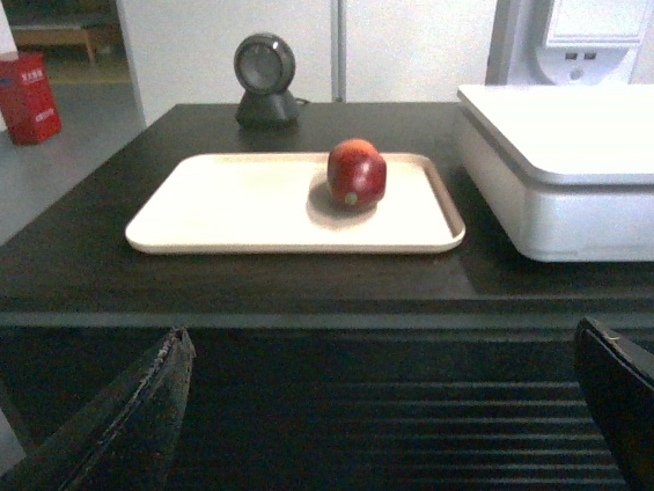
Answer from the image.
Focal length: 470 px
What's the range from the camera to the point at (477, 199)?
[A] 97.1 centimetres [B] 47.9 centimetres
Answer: [B] 47.9 centimetres
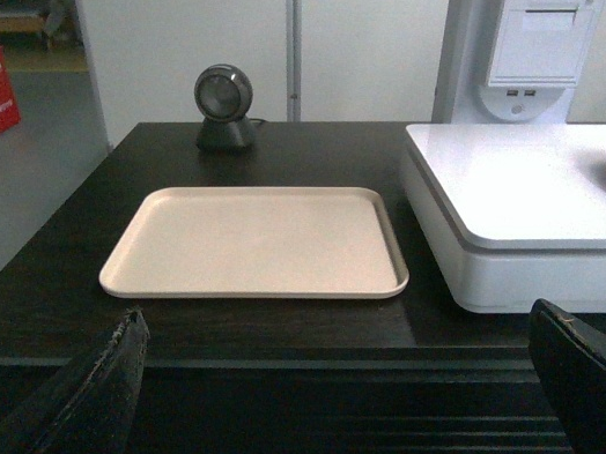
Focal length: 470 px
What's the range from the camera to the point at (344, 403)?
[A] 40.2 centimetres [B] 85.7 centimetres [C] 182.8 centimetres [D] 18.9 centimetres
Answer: [A] 40.2 centimetres
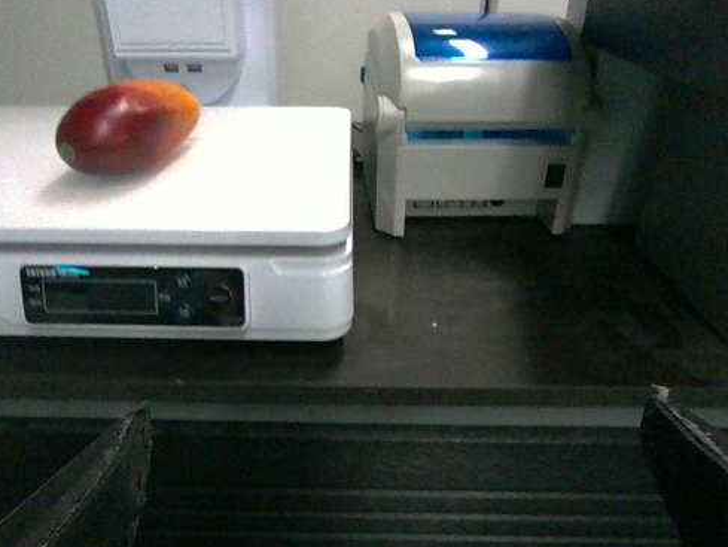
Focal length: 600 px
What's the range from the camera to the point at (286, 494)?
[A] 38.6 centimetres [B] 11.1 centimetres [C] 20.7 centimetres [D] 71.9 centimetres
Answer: [A] 38.6 centimetres
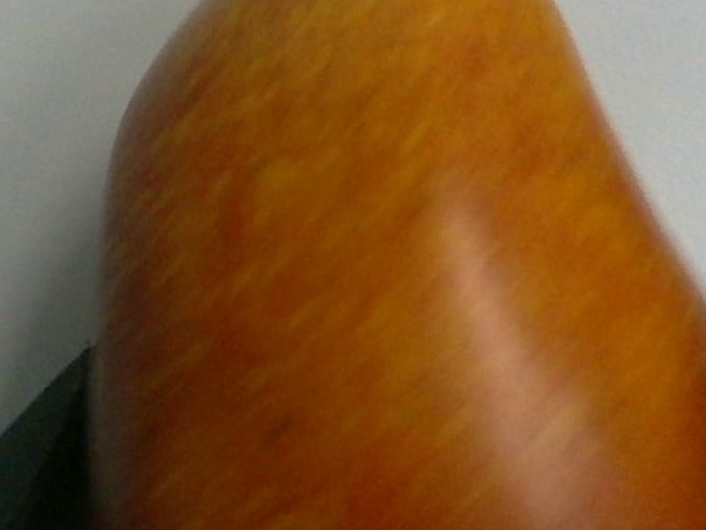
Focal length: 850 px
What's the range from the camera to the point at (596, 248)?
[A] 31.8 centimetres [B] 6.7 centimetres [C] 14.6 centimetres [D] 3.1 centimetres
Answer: [B] 6.7 centimetres
